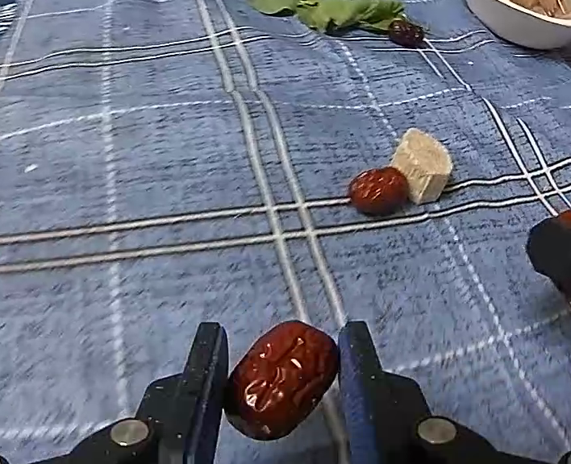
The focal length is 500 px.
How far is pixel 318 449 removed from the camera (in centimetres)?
15.7

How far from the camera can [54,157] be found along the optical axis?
0.224 m

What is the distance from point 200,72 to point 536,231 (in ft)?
0.688

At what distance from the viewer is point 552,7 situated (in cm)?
34.8

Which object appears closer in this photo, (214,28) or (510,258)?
(510,258)

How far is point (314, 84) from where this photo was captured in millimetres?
286

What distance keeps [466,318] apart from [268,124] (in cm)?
13.8

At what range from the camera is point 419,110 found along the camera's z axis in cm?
28.4

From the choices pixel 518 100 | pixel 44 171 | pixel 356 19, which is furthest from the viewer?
pixel 356 19

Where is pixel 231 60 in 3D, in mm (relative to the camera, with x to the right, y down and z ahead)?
(-33, -105, 290)

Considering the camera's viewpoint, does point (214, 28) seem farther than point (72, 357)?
Yes

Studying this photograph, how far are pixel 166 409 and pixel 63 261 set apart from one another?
4.88 inches

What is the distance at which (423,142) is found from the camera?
23.6 centimetres

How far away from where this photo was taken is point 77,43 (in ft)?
0.955

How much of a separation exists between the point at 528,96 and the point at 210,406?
0.316 metres

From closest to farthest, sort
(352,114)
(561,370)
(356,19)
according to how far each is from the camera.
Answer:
(561,370), (352,114), (356,19)

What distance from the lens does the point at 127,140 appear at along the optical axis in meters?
0.236

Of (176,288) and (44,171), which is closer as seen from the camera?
(176,288)

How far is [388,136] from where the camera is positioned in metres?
0.268

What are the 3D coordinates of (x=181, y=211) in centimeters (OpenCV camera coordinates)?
(-4.6, -0.9, 21.4)

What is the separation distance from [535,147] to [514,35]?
0.153 metres

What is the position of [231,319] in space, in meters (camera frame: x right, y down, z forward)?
(-0.020, 0.033, 0.185)

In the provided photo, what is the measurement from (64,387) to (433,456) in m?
0.133
